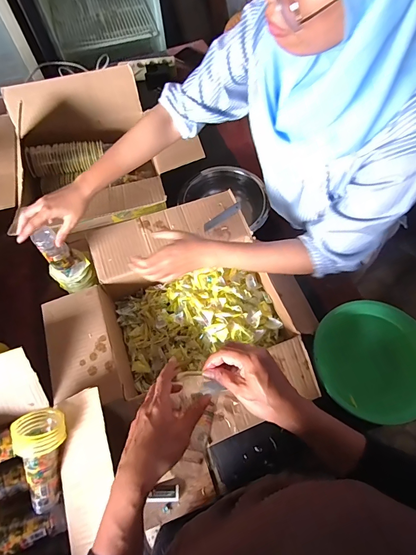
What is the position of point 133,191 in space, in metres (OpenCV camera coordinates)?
(-0.168, -0.195, 0.769)

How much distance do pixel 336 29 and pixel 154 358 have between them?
61.1 centimetres

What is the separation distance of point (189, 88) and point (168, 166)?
256mm

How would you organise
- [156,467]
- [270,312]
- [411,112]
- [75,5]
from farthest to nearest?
1. [75,5]
2. [270,312]
3. [411,112]
4. [156,467]

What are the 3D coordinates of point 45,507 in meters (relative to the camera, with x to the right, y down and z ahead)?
(-0.258, 0.364, 0.539)

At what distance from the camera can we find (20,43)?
44.45 inches

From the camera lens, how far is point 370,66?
1.209ft

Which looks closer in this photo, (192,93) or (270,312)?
(192,93)

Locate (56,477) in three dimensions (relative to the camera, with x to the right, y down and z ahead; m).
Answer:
(-0.241, 0.319, 0.543)

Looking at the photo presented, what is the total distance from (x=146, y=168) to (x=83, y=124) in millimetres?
192

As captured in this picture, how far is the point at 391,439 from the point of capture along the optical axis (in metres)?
1.304

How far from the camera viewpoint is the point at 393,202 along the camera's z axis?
471 millimetres

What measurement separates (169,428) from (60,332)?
35.7cm

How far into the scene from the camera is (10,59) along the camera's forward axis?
3.820ft

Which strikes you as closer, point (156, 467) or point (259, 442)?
point (156, 467)

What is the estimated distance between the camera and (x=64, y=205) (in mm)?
589

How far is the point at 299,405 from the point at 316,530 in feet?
0.503

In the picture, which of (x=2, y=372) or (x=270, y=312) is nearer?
(x=2, y=372)

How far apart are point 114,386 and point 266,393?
0.313 meters

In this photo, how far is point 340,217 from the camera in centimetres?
51.2

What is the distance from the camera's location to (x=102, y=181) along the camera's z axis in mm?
600

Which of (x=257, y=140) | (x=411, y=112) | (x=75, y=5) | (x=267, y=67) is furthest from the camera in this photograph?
(x=75, y=5)

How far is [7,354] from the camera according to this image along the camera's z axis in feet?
1.844
